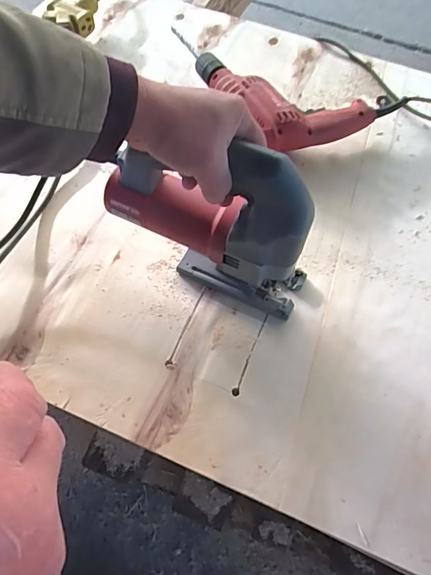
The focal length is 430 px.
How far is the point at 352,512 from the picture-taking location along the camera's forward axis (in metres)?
0.428

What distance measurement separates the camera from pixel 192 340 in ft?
1.669

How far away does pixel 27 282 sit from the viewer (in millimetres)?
532

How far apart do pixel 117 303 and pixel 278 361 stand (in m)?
0.206

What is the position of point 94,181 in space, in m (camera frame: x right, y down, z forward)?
(-0.175, -0.154, 0.619)

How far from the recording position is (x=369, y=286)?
1.848 ft

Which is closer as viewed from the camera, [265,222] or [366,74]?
[265,222]

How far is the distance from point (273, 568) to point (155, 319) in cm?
40.5

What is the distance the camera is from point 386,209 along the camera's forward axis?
632mm

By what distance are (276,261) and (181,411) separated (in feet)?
0.633

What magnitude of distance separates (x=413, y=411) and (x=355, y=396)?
2.62 inches

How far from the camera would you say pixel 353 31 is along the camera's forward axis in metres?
1.399

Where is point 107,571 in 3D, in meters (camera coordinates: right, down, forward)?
(-0.154, 0.403, 0.608)

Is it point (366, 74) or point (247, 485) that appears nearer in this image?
point (247, 485)

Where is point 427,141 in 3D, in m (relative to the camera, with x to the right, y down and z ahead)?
(0.354, -0.243, 0.715)

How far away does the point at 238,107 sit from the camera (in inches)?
14.64

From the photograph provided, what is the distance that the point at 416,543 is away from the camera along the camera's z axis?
1.367 ft

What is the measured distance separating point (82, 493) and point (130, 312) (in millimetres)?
327

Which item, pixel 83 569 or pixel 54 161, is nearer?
pixel 54 161

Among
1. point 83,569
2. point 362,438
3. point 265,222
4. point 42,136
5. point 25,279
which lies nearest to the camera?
point 42,136

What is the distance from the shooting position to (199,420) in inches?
18.31

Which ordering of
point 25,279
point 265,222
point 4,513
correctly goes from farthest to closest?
point 25,279 > point 265,222 > point 4,513

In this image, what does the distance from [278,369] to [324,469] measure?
0.379ft
